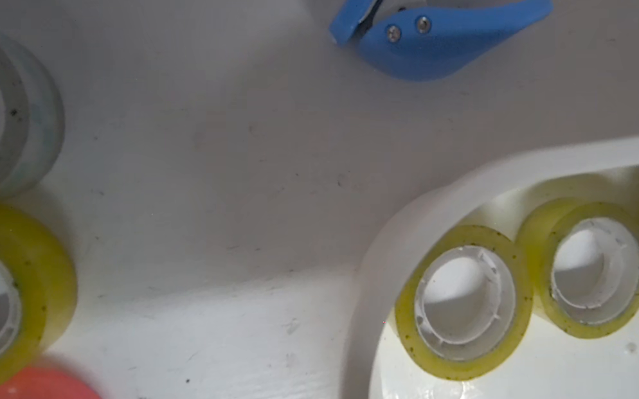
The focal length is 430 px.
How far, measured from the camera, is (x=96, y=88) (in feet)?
0.47

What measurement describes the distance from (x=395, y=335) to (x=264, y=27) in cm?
10.5

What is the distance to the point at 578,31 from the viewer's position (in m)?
0.15

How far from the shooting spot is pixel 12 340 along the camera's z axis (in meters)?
0.13

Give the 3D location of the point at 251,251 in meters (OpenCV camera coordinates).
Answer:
(-0.021, 0.016, 0.147)

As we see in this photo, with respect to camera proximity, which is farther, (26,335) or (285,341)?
(285,341)

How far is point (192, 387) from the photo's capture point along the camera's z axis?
0.490 feet

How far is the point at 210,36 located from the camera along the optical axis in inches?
5.61

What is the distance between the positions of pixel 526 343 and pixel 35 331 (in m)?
0.16

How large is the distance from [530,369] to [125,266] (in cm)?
14.7

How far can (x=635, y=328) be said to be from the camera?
15.5cm

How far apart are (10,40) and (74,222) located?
0.163ft

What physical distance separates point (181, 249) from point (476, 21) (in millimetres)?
112

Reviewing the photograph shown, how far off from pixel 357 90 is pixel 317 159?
0.03 meters

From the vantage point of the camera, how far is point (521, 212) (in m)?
0.15

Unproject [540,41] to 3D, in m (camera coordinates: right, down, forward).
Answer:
(0.080, -0.053, 0.147)

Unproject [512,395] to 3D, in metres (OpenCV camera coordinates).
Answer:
(0.075, 0.071, 0.154)

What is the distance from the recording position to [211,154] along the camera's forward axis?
0.14m

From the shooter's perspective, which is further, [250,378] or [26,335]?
[250,378]

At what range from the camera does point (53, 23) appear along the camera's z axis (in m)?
0.14
